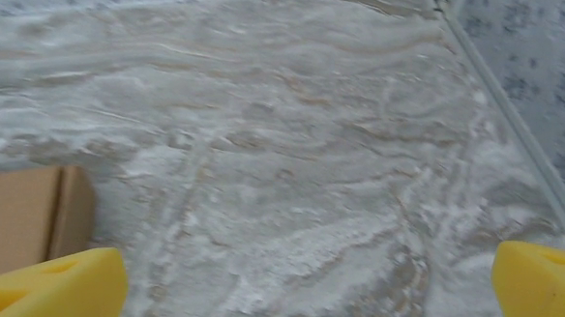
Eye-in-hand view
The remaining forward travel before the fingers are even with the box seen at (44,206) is 0.141 m.
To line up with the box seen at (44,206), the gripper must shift left.
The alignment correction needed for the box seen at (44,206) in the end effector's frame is 0.181 m left and 0.093 m down.
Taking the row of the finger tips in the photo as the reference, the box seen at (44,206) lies above it.
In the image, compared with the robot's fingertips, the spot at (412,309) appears lower.
